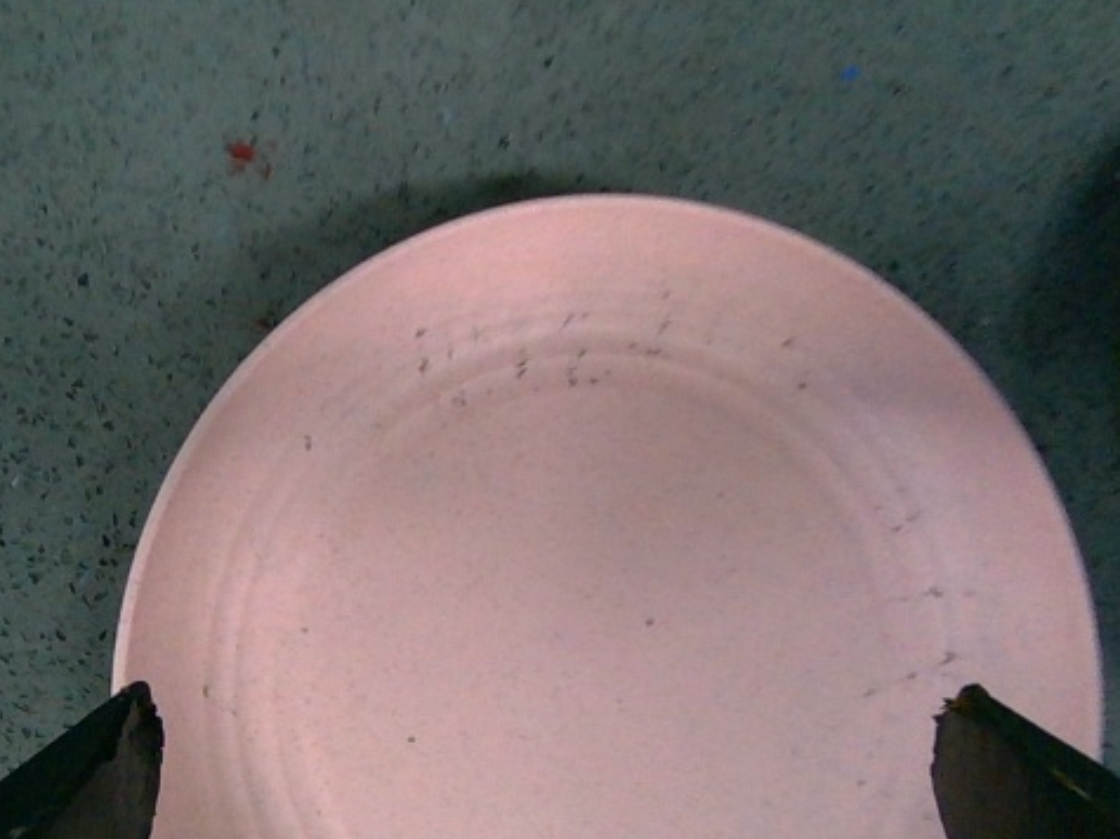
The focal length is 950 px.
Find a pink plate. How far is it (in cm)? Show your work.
Pixel: (574, 569)
Edge pixels: (121, 635), (1092, 635)
Size in pixels = 1092 − 121 = 971 px
Real size ≈ 22.5 cm
Distance from the camera = focal length × real size / size in pixels = 950 × 22.5 / 971 = 22.0 cm
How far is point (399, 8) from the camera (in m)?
0.244
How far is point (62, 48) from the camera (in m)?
0.230
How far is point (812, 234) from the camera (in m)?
0.254
